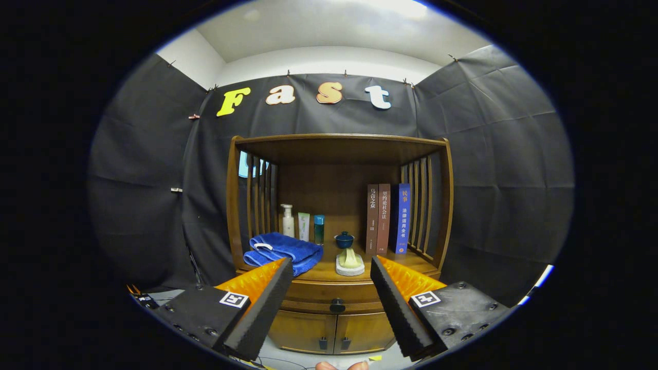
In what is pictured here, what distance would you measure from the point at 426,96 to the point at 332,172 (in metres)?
1.203

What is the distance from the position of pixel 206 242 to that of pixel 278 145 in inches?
45.53

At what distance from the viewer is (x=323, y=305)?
1.105 ft

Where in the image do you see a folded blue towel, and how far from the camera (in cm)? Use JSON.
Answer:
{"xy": [282, 249], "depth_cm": 40.8}

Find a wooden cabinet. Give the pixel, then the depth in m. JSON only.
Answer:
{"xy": [442, 206], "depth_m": 0.364}

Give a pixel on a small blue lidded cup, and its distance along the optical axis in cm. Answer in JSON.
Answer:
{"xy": [344, 239], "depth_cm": 57.0}

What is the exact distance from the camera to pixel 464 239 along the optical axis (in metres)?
0.698

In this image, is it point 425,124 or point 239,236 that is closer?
point 239,236

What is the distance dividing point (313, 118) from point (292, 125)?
15.7 cm

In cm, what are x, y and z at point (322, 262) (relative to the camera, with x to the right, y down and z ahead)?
(-3.3, 24.0, 45.7)

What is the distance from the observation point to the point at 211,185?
3.194 ft

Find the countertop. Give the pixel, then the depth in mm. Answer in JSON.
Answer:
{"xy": [324, 270], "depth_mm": 409}

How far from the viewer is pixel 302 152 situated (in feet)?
1.612

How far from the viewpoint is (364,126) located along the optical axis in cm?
109.5

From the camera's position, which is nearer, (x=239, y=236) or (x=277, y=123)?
(x=239, y=236)

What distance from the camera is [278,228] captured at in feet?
2.193

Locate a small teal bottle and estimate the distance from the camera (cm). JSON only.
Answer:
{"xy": [319, 228], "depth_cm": 59.8}

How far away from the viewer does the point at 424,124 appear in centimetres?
107.7

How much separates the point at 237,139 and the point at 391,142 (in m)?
0.382

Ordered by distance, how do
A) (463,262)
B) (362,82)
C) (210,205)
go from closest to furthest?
(463,262), (210,205), (362,82)

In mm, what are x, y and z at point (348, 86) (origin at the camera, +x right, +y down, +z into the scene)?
(122, -987, 1116)

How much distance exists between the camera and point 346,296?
33.5 centimetres

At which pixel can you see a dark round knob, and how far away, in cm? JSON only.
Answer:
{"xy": [337, 305], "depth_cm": 31.3}
